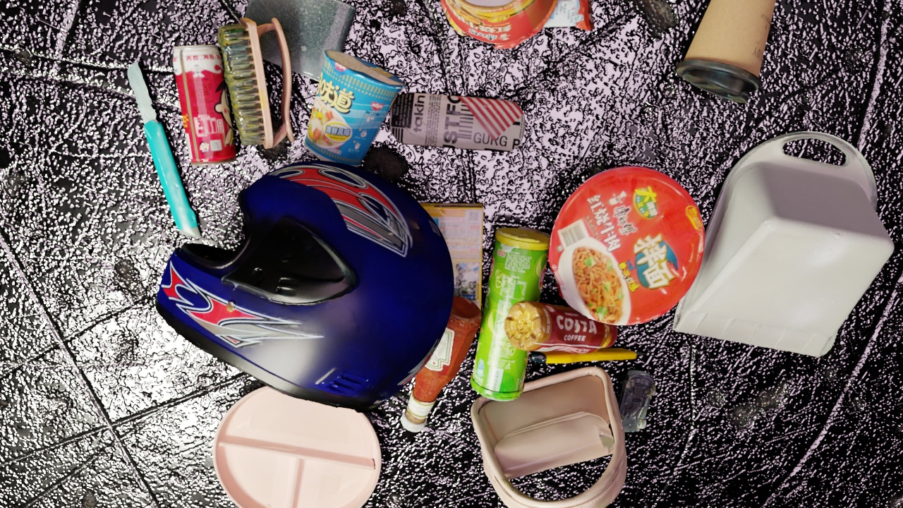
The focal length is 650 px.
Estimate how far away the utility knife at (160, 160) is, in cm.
78.7
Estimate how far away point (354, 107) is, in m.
0.697
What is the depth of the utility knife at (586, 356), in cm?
84.8
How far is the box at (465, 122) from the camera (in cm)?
77.1
